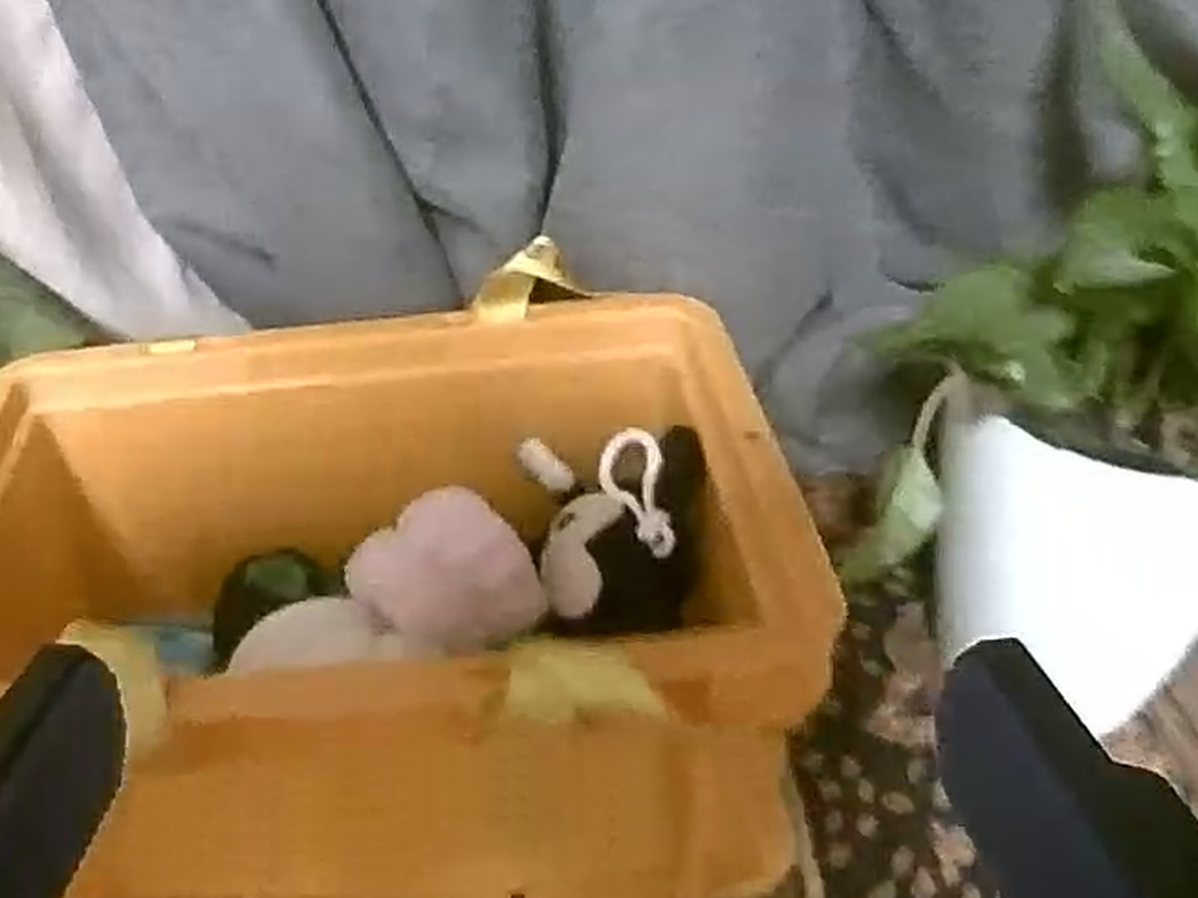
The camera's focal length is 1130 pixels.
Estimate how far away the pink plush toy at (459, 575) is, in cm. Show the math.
Physical size ~ 5.2 cm
Opposite edges: (395, 628), (514, 531)
Apparent size = sqrt((514 - 395)**2 + (628 - 531)**2) = 154 px
Distance from the camera = focal length * physical size / apparent size = 1130 * 5.2 / 154 = 38.2 cm
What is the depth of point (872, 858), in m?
0.377
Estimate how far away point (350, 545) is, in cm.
47.8
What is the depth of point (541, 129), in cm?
45.7
